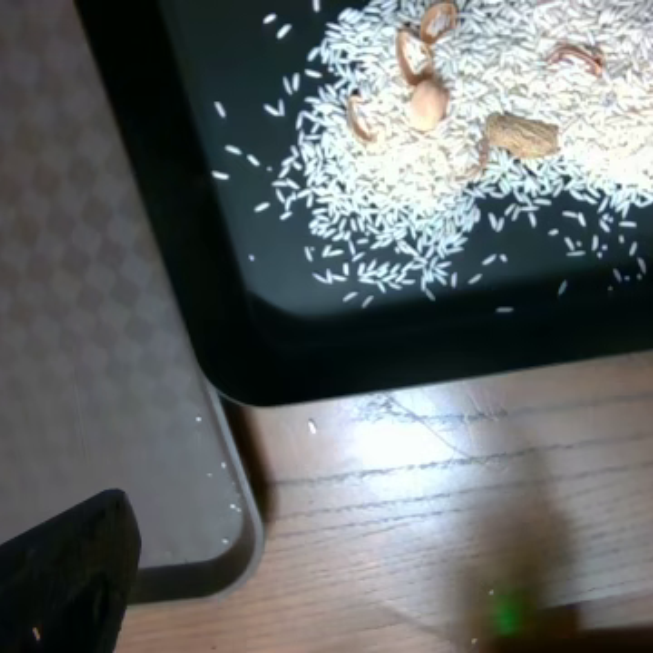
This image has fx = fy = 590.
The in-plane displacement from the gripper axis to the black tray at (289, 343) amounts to 6 cm left and 5 cm down.
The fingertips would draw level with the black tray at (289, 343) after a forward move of 16 cm.
